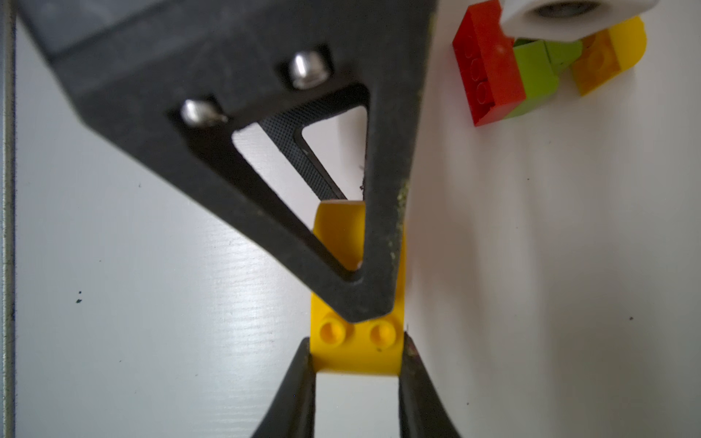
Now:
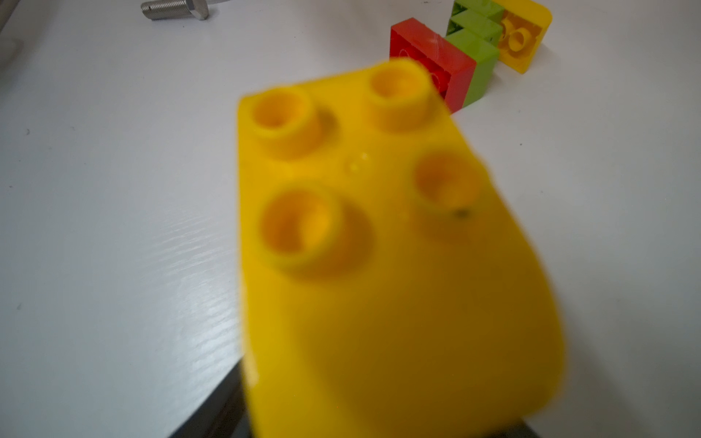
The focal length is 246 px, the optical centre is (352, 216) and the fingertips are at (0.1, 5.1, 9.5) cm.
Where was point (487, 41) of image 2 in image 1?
[557, 64]
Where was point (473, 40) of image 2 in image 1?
[541, 60]
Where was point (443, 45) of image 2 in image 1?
[506, 59]
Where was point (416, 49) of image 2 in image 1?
[479, 50]
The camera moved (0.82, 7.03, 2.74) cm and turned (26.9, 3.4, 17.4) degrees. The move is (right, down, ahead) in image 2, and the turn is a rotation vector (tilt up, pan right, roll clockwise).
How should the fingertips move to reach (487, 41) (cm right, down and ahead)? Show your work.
Match in image 1: (557, 64)
Lens distortion: small
Corrected for the turn = (557, 64) rotated by (-26.9, -3.4, -17.4) degrees = (473, 158)
Shift in y = 158 - 41 = 117 px
Pixels from centre = 158 - 216 = -58 px
Depth = (focal length * move down - pixels from centre * move ahead) / shift = (246 * 7.03 - (-58) * 2.74) / 117 = (1729.38 - (-158.92)) / 117 = 1888.3 / 117 = 16.1 cm
Right of the camera ~ 8.8 cm
Down from the camera ~ -10.7 cm
From the fingertips = (right, down, depth) - fingertips = (8.8, -10.7, 16.1) - (0.1, 5.1, 9.5) = (8.7, -15.8, 6.6) cm
Between the fingers? no
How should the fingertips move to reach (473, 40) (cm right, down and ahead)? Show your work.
Match in image 1: (541, 60)
Lens distortion: small
Corrected for the turn = (541, 60) rotated by (-26.9, -3.4, -17.4) degrees = (460, 159)
Shift in y = 159 - 40 = 119 px
Pixels from centre = 159 - 216 = -57 px
Depth = (focal length * move down - pixels from centre * move ahead) / shift = (246 * 7.03 - (-57) * 2.74) / 119 = (1729.38 - (-156.18)) / 119 = 1885.56 / 119 = 15.8 cm
Right of the camera ~ 7.8 cm
Down from the camera ~ -10.5 cm
From the fingertips = (right, down, depth) - fingertips = (7.8, -10.5, 15.8) - (0.1, 5.1, 9.5) = (7.7, -15.6, 6.3) cm
Between the fingers? no
